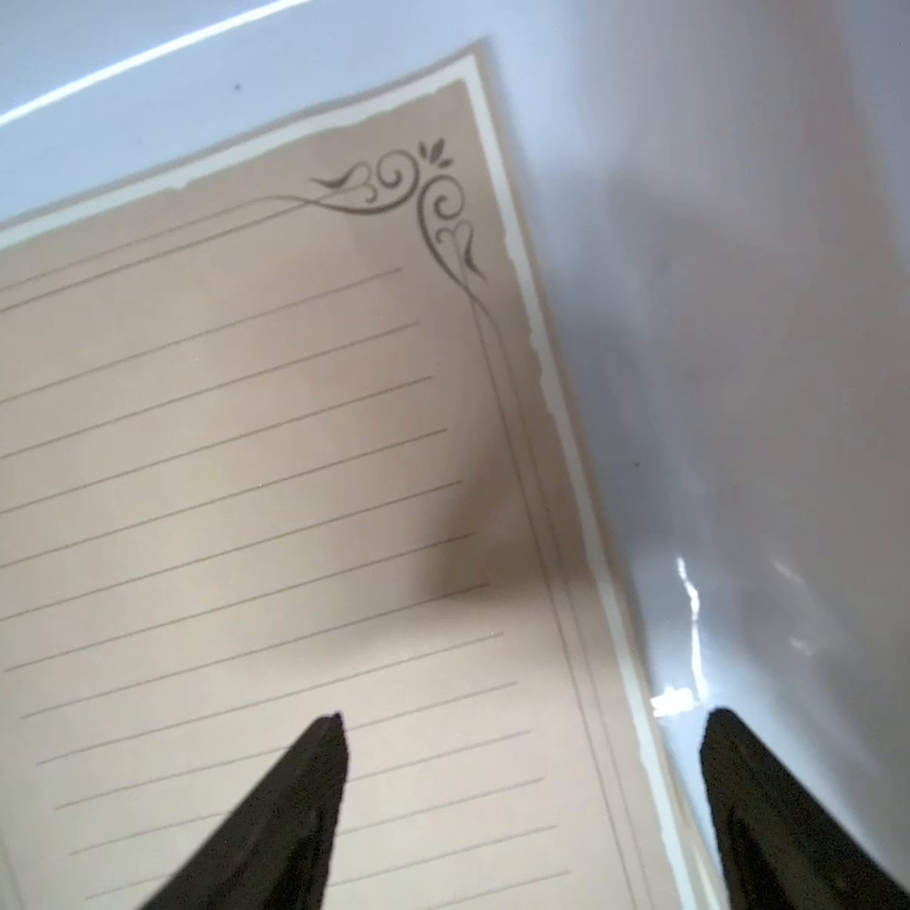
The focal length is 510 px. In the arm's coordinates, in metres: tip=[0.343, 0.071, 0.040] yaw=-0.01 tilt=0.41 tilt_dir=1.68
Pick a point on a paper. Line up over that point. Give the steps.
Paper: pixel (186, 444)
Going straight down, the gripper lands at: (520, 670)
Offset right in the picture ≈ -0.080 m
Offset up in the picture ≈ 0.050 m
Picture right, in the arm's axes = (cos(yaw), sin(yaw)) = (cos(-0.01), sin(-0.01)) = (1.000, -0.010)
Picture up, in the arm's axes = (-sin(yaw), cos(yaw)) = (0.010, 1.000)
Move = offset right * picture right + offset up * picture up = -0.080 * (1.000, -0.010) + 0.050 * (0.010, 1.000) = (-0.080, 0.051) m
Goal = tip + move = (0.343, 0.071) + (-0.080, 0.051) = (0.263, 0.122) m
Distance to move = sqrt((-0.080)^2 + 0.051^2) = 0.095 m
Lined up already (within 0.02 m)? 0.095 >= 0.02, so no
